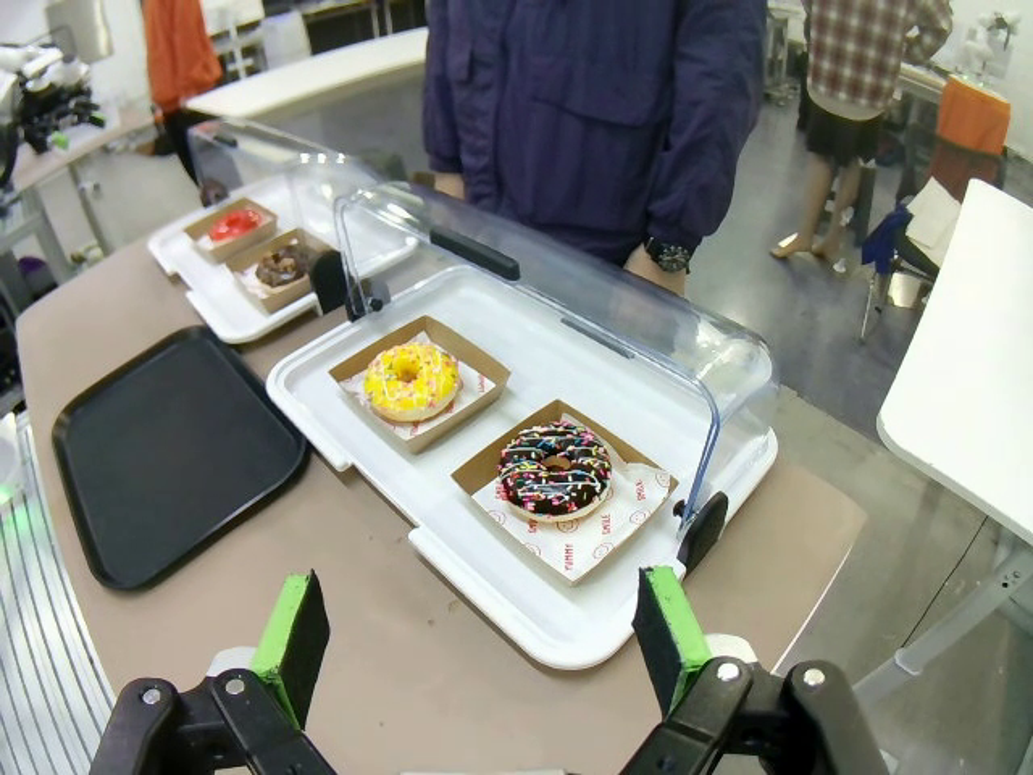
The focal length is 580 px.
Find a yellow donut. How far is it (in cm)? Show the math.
Location: (414, 383)
Edge pixels: (365, 382), (460, 382)
Span in the image = 460 - 365 = 95 px
Physical span ≈ 9.5 cm
Depth = focal length · physical span / span in the image = 580 · 9.5 / 95 = 58.0 cm
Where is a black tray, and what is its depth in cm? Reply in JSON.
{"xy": [178, 443], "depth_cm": 56.1}
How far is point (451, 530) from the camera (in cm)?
47.5
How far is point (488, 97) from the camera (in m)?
0.734
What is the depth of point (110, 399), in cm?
61.4
